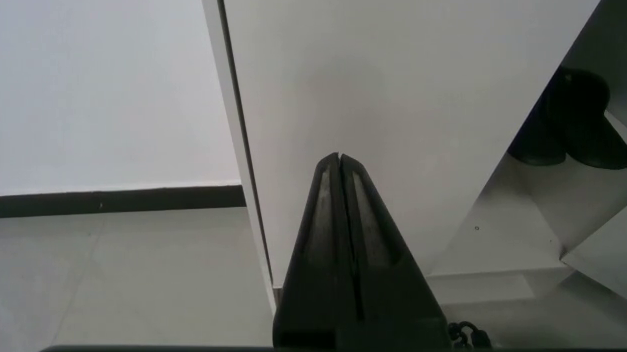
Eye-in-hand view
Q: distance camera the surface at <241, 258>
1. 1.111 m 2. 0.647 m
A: 2. 0.647 m
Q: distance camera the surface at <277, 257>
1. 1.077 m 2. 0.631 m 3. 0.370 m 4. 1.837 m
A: 3. 0.370 m
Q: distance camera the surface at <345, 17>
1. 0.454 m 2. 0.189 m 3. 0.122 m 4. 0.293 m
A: 2. 0.189 m
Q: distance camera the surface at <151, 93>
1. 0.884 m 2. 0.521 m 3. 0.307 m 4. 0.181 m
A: 2. 0.521 m
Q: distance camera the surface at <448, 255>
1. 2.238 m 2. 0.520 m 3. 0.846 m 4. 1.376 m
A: 2. 0.520 m
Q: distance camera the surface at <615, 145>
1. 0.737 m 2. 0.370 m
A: 2. 0.370 m
